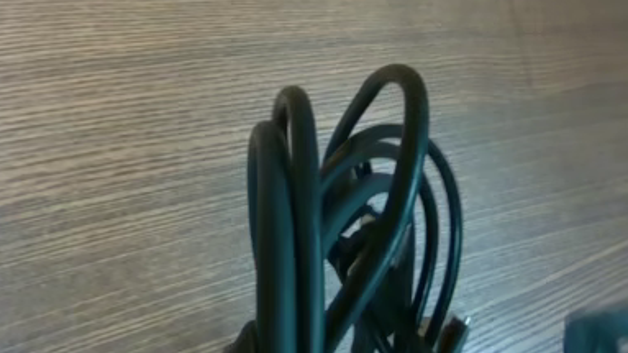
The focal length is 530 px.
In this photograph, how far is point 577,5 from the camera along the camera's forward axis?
1.413 feet

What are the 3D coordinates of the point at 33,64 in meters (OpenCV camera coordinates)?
(-0.122, -0.049, 0.223)

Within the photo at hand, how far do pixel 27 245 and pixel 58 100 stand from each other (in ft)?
0.207

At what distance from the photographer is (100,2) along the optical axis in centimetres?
24.2

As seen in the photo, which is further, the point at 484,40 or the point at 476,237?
the point at 484,40

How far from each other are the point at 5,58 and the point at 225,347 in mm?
160

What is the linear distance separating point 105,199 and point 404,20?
8.32 inches

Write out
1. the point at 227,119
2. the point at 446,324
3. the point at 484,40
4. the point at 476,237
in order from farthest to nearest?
the point at 484,40, the point at 476,237, the point at 446,324, the point at 227,119

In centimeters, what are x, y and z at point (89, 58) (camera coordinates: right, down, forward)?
(-10.3, -5.4, 23.5)

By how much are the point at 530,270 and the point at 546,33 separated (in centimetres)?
17.8

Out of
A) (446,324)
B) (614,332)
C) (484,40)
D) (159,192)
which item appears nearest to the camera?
(614,332)

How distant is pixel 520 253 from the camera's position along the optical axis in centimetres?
35.1

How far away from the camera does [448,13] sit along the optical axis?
0.356 metres

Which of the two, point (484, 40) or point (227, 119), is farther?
point (484, 40)

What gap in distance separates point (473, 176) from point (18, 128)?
0.846 ft

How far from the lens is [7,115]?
0.705 feet

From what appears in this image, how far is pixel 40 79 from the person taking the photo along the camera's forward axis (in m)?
0.223

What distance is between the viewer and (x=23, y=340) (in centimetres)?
20.6

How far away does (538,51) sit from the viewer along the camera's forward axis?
0.396 metres

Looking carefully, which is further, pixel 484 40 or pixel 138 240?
pixel 484 40

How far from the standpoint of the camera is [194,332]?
0.787ft

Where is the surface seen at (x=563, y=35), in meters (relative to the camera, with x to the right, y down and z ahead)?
(0.191, -0.108, 0.414)
